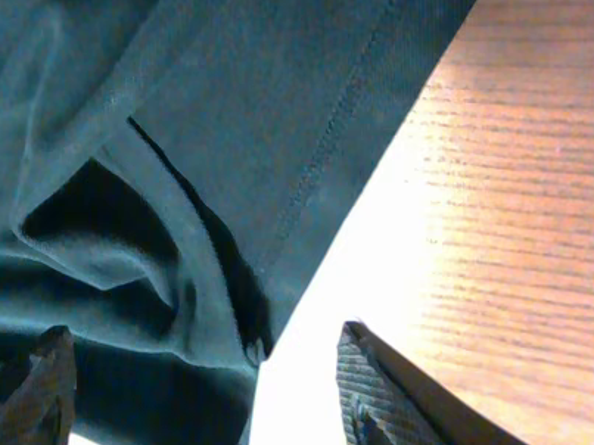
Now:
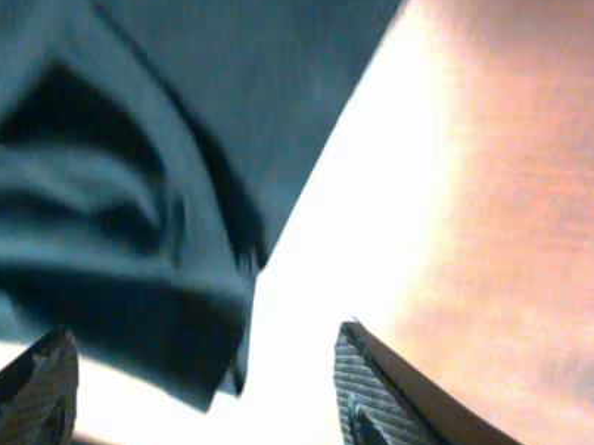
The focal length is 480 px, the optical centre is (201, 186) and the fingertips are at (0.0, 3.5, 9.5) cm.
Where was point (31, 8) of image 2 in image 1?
[72, 123]
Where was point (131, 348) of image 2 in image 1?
[137, 434]
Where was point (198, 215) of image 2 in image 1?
[208, 302]
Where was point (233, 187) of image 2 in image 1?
[243, 279]
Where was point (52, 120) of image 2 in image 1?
[80, 209]
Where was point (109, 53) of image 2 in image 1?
[136, 157]
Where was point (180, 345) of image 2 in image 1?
[184, 431]
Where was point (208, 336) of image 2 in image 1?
[212, 423]
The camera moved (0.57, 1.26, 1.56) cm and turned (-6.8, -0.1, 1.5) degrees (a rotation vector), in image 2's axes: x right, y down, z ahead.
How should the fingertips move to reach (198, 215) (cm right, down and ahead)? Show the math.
In image 1: (208, 302)
Lens distortion: small
With the camera's turn undone = (208, 302) rotated by (6.8, 0.1, -1.5) degrees = (211, 243)
Disparity in y = 243 − 215 = 28 px
Pixels from centre = 243 − 186 = 57 px
Depth = (focal length × move down − pixels from centre × move ahead) ÷ disparity = (480 × 1.26 − 57 × 1.56) ÷ 28 = (604.8 − 88.92) ÷ 28 = 515.88 ÷ 28 = 18.4 cm
Right of the camera = (x − centre x) × depth ÷ focal length = (198 − 201) × 18.4 ÷ 480 = -0.1 cm
Down from the camera = (y − centre y) × depth ÷ focal length = (215 − 186) × 18.4 ÷ 480 = 1.1 cm
From the fingertips = (right, down, depth) − fingertips = (-0.1, 1.1, 18.4) − (0.0, 3.5, 9.5) = (-0.1, -2.4, 8.9) cm
Would closing now pinch that exact spot? no
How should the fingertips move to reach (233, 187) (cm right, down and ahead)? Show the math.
In image 1: (243, 279)
Lens distortion: small
With the camera's turn undone = (243, 279) rotated by (6.8, 0.1, -1.5) degrees = (245, 220)
Disparity in y = 220 − 187 = 33 px
Pixels from centre = 220 − 186 = 34 px
Depth = (focal length × move down − pixels from centre × move ahead) ÷ disparity = (480 × 1.26 − 34 × 1.56) ÷ 33 = (604.8 − 53.04) ÷ 33 = 551.76 ÷ 33 = 16.7 cm
Right of the camera = (x − centre x) × depth ÷ focal length = (233 − 201) × 16.7 ÷ 480 = 1.1 cm
Down from the camera = (y − centre y) × depth ÷ focal length = (187 − 186) × 16.7 ÷ 480 = 0.0 cm
From the fingertips = (right, down, depth) − fingertips = (1.1, 0.0, 16.7) − (0.0, 3.5, 9.5) = (1.1, -3.5, 7.2) cm
Would closing now pinch that exact spot? no
